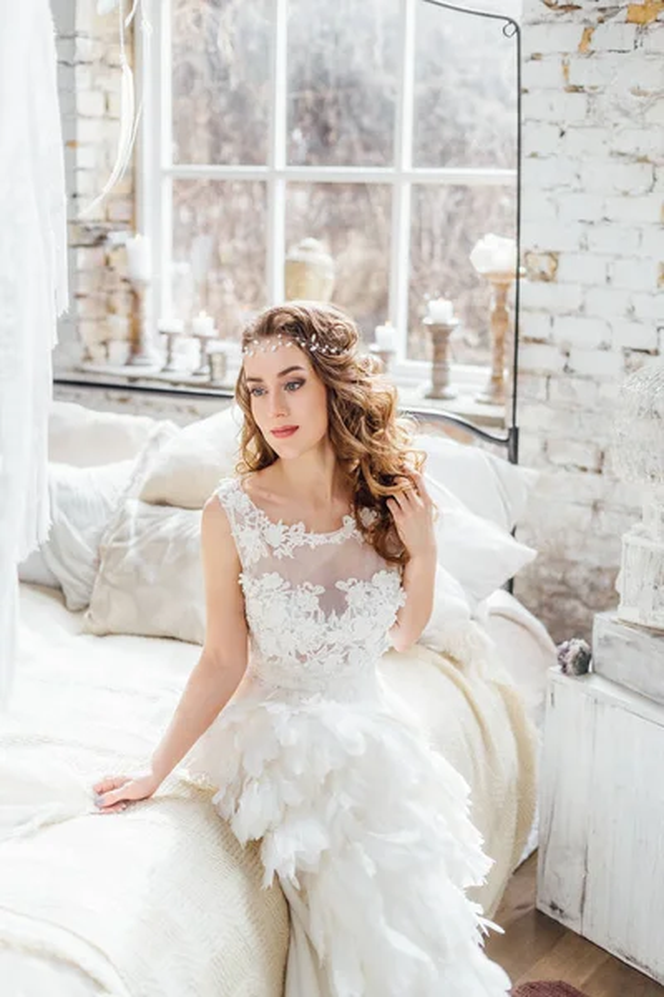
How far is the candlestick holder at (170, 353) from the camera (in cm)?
410.9
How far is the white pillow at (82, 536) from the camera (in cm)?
311.7
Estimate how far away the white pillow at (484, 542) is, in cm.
282.8
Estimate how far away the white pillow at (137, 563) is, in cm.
290.8
